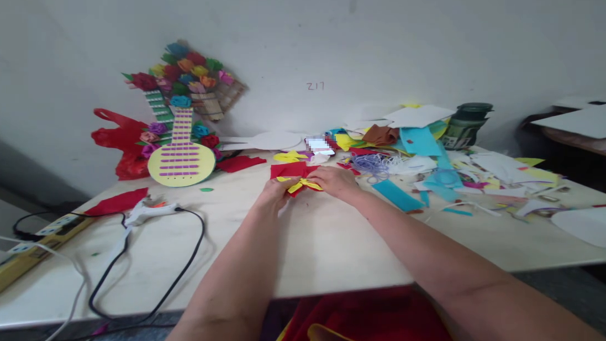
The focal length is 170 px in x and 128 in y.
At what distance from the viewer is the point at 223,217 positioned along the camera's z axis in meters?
0.38

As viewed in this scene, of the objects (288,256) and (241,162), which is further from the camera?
(241,162)

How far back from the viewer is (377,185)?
43.2 centimetres

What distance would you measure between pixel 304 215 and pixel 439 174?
1.121ft

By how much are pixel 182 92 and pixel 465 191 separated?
2.991ft

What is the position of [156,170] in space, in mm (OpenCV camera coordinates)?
(-440, 3, 523)

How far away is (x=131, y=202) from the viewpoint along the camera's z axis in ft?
1.56

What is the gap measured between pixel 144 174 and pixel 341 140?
704mm

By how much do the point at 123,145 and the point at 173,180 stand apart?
26.6 centimetres

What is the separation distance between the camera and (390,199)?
38.2 cm

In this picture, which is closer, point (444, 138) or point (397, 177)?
point (397, 177)

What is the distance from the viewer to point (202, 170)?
53.1cm

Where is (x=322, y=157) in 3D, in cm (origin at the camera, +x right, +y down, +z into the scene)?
(6.2, -5.5, 54.6)

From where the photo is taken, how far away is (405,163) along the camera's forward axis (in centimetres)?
46.4

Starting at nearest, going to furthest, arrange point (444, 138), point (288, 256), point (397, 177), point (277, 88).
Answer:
point (288, 256), point (397, 177), point (444, 138), point (277, 88)

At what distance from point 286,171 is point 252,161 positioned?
17.2 centimetres

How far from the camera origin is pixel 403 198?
0.38 meters

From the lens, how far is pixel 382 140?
1.748 feet

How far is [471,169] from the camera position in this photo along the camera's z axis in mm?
430

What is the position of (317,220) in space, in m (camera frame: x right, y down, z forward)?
(0.029, 0.134, 0.341)

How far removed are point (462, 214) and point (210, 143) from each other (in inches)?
28.42

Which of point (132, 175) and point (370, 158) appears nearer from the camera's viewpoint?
point (370, 158)

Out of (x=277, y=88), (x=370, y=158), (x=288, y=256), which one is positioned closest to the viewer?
(x=288, y=256)
